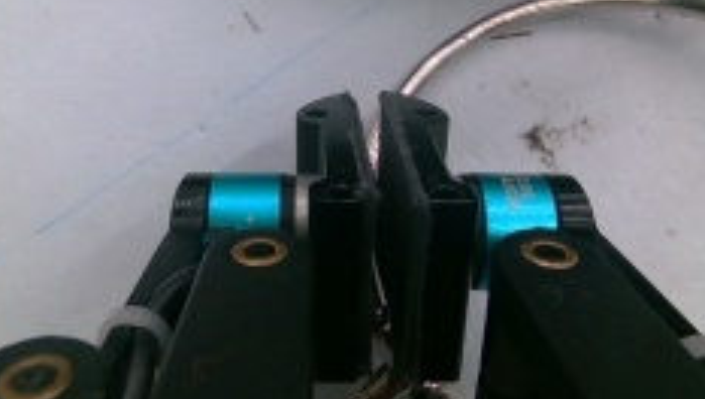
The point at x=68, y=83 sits 4.7in from the camera.
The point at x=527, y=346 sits 2.6in from the camera.
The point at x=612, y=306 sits 2.6in from the camera.
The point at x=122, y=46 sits 4.8in from the camera.
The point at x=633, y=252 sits 4.5in from the camera.
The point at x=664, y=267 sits 4.4in from the camera.
